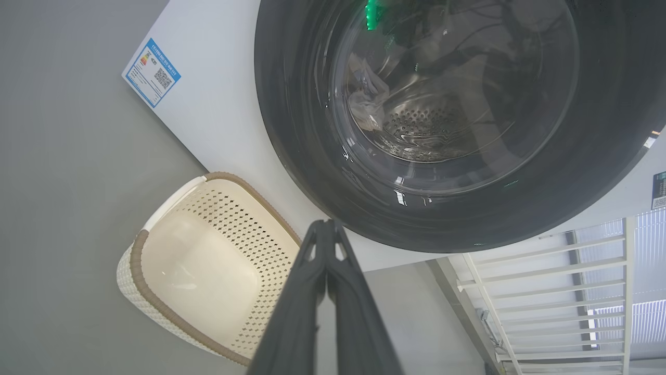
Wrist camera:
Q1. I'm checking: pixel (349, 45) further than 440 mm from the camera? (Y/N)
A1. N

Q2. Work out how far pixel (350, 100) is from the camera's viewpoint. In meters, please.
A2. The depth is 0.363 m.

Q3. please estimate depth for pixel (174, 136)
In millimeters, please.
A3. Somewhere near 489 mm.

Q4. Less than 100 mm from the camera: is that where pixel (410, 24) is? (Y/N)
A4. N

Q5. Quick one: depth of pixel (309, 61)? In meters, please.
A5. Its depth is about 0.306 m.

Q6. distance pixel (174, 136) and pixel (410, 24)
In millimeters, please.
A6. roughly 453 mm

